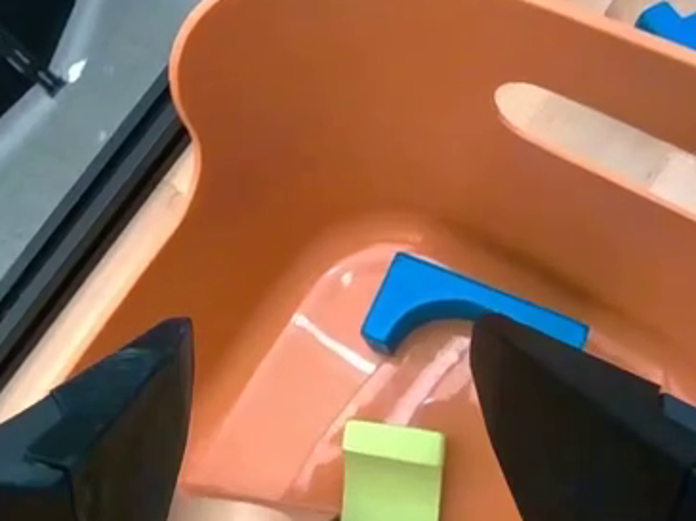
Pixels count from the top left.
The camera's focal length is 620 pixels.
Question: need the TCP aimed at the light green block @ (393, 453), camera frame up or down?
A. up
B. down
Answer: B

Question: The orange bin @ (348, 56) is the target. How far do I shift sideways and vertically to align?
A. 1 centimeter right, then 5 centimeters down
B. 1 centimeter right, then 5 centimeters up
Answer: B

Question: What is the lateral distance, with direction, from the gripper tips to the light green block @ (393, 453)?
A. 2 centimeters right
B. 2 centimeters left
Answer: A

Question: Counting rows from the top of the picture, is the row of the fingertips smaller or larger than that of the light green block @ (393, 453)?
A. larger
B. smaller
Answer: B

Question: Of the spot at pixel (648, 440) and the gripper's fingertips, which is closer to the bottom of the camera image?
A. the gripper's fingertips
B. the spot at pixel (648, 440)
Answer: B

